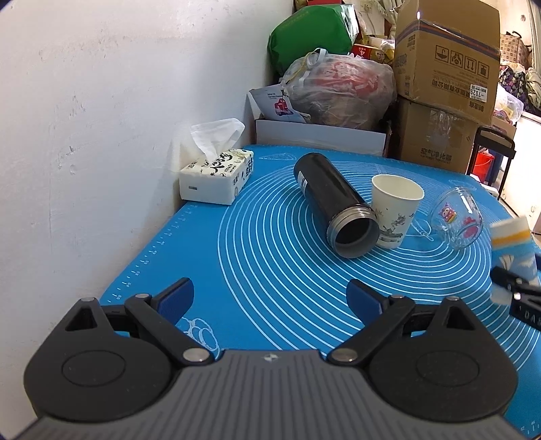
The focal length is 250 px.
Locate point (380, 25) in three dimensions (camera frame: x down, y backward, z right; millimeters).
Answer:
(-1435, -1303, 802)

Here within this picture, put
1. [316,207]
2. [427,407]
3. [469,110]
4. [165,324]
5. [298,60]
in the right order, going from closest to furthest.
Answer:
[427,407]
[165,324]
[316,207]
[469,110]
[298,60]

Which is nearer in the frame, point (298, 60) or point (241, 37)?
point (241, 37)

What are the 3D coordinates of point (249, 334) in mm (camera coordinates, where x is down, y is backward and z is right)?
(98, -203, -19)

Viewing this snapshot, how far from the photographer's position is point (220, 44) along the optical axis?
429mm

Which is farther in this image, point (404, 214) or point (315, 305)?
point (404, 214)

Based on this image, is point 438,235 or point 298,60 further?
point 298,60

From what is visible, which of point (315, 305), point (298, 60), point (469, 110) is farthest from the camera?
point (298, 60)

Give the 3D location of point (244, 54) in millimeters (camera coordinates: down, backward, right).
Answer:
(-436, -556, -71)

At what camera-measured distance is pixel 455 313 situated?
7.5 cm

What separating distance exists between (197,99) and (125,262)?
0.988 ft

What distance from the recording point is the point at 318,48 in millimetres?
643

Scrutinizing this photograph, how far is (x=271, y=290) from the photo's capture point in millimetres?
248

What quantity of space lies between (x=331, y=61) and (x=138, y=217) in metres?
0.68

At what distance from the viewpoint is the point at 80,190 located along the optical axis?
0.672 ft

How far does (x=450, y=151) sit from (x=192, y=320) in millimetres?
797

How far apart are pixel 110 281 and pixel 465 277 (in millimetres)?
450

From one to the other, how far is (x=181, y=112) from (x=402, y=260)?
0.39m

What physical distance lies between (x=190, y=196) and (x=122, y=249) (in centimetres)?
14.7

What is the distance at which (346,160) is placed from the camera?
0.59 meters

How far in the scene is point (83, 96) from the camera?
0.588 ft

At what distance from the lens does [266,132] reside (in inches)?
27.61

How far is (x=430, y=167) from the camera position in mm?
607
